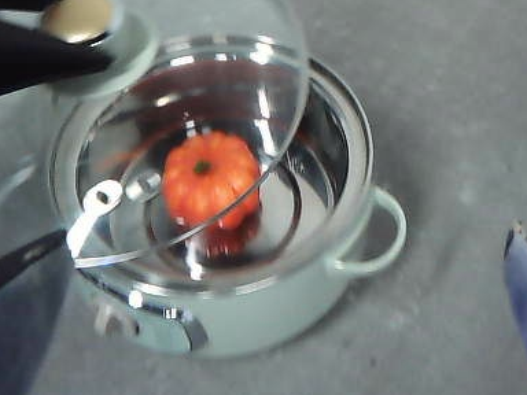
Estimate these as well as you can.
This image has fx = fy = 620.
left/right distance from the fingertips to the pot seen at (254, 314)
Answer: 2.4 cm left
In the left-right direction, how far is the pumpkin seen at (209, 178) from the fingers?
Answer: 6.2 cm left
From the wrist camera view, how far is the lid seen at (183, 73) from the fingertips?
Answer: 40.7 cm
Teleop question: on the wrist feed, do I drive up or down to aim at the pot seen at (254, 314)?
Answer: down
